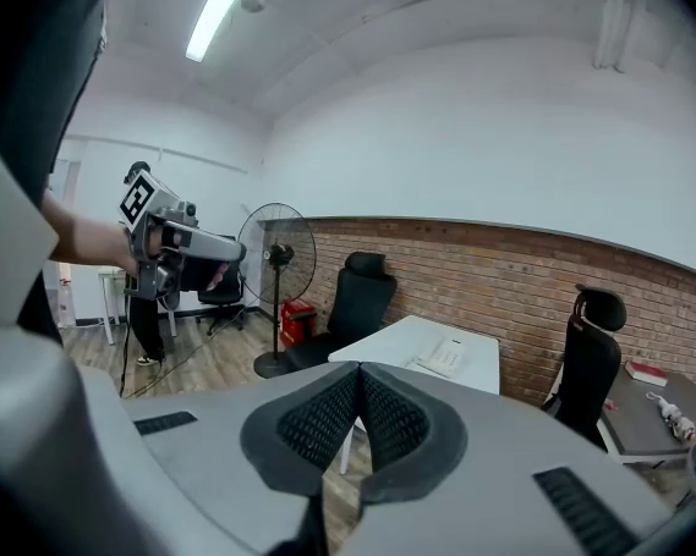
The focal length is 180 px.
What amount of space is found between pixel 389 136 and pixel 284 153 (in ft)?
5.178

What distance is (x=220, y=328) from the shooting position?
7.069ft

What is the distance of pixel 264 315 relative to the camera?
276.2 cm

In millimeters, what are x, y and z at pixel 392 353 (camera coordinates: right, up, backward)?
(188, -331, -757)

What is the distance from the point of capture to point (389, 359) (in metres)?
0.708

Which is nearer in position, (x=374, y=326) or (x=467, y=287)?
(x=467, y=287)

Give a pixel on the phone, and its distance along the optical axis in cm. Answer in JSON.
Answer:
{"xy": [443, 358], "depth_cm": 65.1}

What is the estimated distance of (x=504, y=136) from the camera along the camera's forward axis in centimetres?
72.3

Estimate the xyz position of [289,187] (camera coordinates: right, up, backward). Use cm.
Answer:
(-70.5, 106.9, -202.9)

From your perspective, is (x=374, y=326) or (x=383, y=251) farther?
(x=383, y=251)

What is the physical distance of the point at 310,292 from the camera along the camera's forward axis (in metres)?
2.017

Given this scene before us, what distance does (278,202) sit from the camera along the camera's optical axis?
86.14 inches

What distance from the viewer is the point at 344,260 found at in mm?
1707

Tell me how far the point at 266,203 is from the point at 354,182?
5.129 ft

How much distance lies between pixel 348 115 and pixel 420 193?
3.862 feet

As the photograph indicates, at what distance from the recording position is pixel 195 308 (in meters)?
2.164

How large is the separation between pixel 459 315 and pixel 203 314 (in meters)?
3.024

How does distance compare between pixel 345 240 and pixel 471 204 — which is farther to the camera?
pixel 345 240
